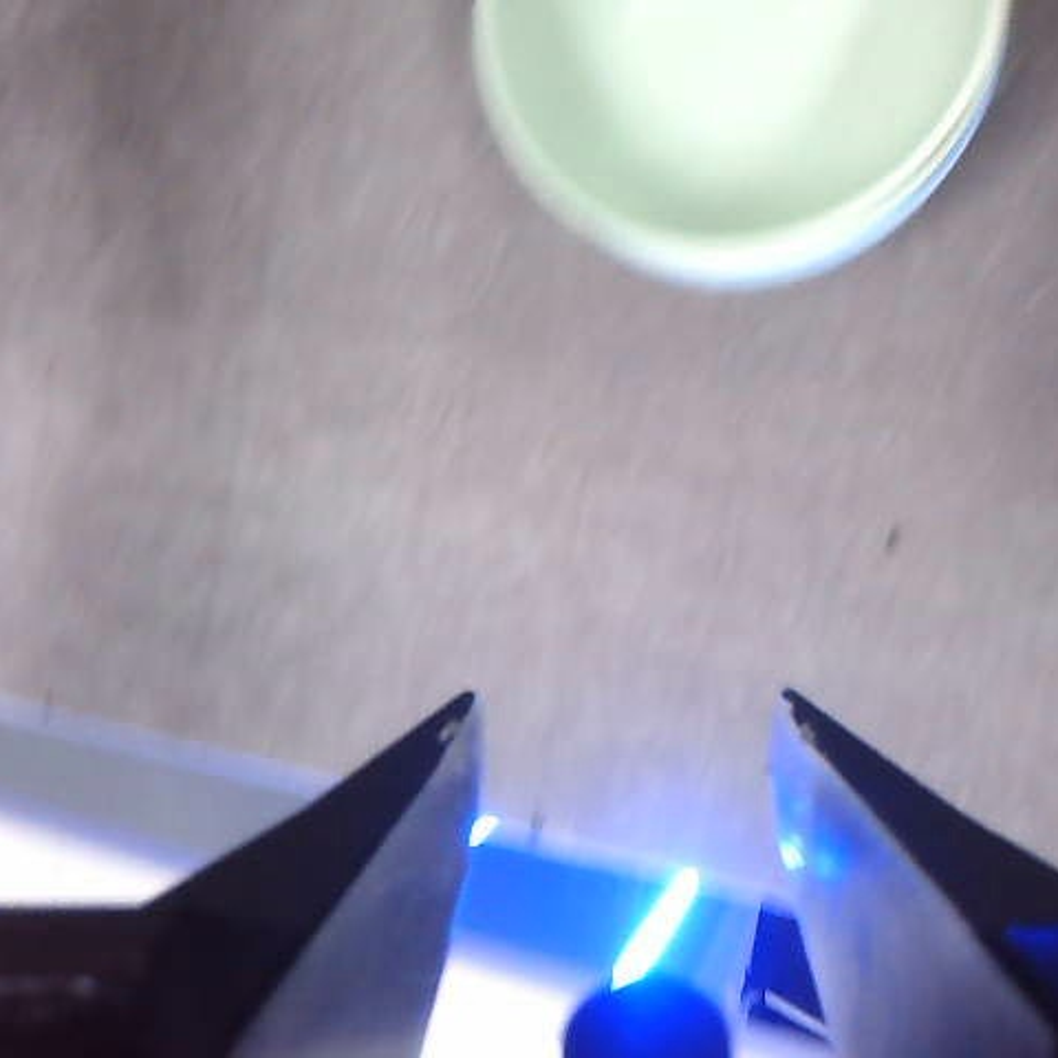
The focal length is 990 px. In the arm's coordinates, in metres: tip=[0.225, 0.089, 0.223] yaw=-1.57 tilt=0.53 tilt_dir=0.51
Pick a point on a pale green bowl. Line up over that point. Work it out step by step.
Pale green bowl: pixel (728, 142)
Where the gripper would land: (807, 670)
Offset right in the picture ≈ -0.024 m
Offset up in the picture ≈ 0.176 m
Picture right, in the arm's axes = (cos(yaw), sin(yaw)) = (cos(-1.57), sin(-1.57)) = (0.001, -1.000)
Picture up, in the arm's axes = (-sin(yaw), cos(yaw)) = (1.000, 0.001)
Move = offset right × picture right + offset up × picture up = -0.024 × (0.001, -1.000) + 0.176 × (1.000, 0.001) = (0.176, 0.024) m
Target = tip + move = (0.225, 0.089) + (0.176, 0.024) = (0.401, 0.113) m
Length of the move = √(0.176² + 0.024²) = 0.178 m
Lined up before the move (within 0.02 m)? 0.178 ≥ 0.02, so no
